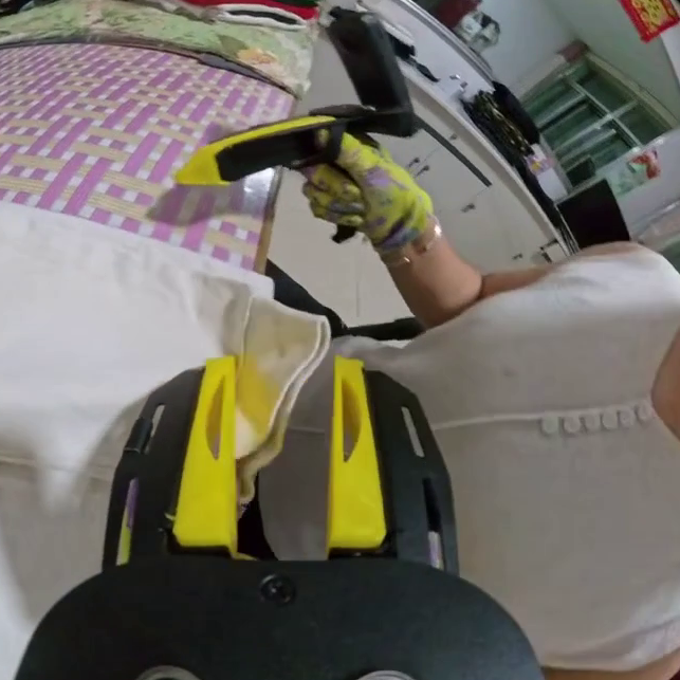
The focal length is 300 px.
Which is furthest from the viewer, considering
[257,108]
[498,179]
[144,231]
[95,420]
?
[498,179]

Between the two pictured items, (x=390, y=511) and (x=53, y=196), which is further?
(x=53, y=196)

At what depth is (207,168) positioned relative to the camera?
0.18m

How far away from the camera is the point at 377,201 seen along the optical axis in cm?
24.5

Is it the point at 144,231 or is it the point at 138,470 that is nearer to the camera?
the point at 138,470

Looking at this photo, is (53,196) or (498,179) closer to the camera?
(53,196)

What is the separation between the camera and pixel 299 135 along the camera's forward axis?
197mm

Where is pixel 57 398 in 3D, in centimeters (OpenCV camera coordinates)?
(-16.9, 3.3, 12.5)

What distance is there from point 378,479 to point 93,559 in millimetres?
181

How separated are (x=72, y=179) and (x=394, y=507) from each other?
0.32 metres

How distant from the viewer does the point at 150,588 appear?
3.6 cm

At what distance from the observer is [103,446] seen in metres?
0.13

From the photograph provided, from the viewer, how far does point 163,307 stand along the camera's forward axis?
7.32 inches

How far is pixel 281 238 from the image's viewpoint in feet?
4.22

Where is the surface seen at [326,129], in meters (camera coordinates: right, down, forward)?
(-0.005, -0.164, 0.201)

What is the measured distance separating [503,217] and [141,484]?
2075 mm

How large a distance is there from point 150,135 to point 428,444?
0.36 meters

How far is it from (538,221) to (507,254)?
0.33m

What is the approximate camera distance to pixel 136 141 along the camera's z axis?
0.22 meters

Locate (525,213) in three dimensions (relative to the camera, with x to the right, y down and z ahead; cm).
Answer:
(116.6, -78.4, 159.2)

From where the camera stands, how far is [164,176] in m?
0.22

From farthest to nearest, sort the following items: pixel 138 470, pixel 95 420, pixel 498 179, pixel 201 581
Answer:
pixel 498 179, pixel 95 420, pixel 138 470, pixel 201 581
